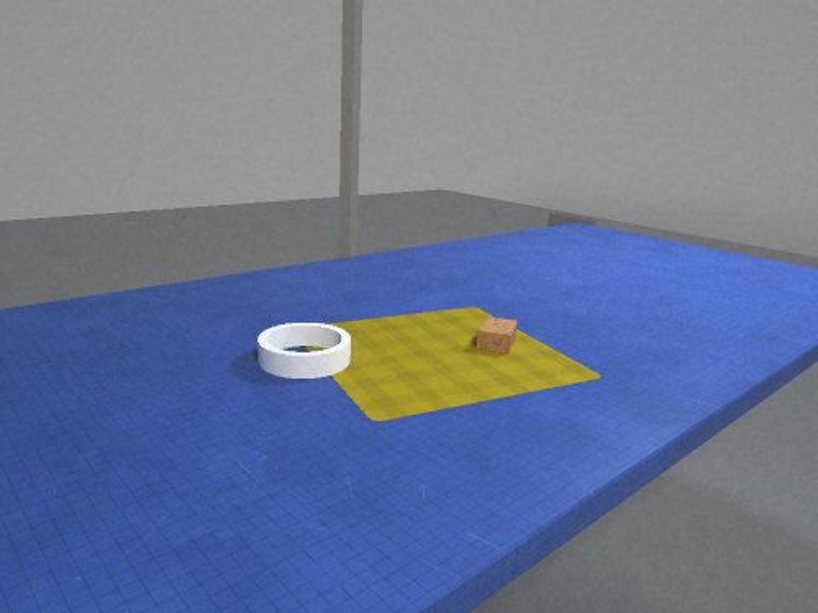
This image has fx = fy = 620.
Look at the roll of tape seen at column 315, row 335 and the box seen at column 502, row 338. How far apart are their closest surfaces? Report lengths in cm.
14.3
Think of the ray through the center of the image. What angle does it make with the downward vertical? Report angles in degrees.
72
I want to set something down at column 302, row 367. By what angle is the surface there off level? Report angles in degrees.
90
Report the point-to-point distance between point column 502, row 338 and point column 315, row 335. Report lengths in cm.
20.3
